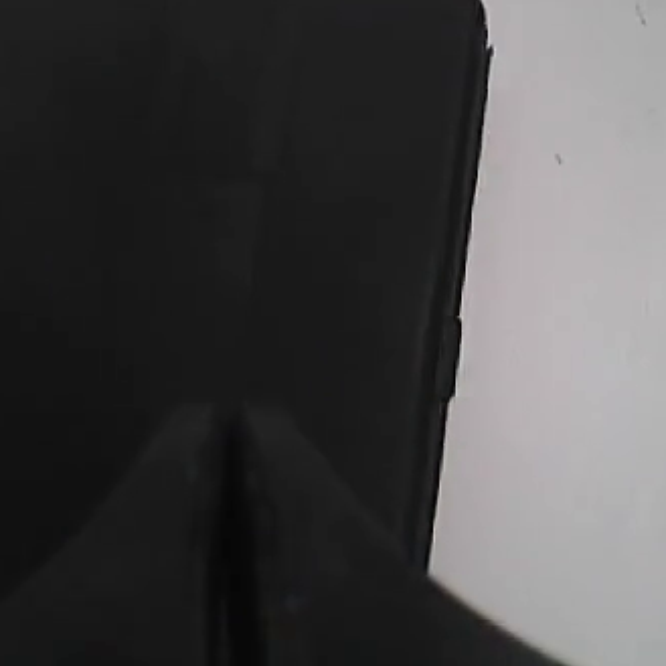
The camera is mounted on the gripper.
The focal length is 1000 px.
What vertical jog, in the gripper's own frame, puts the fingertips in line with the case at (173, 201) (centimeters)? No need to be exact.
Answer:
Shift 3 centimeters down.
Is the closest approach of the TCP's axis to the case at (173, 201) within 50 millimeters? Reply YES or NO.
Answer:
YES.
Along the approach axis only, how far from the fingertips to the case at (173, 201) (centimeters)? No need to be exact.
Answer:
23 centimeters ahead.
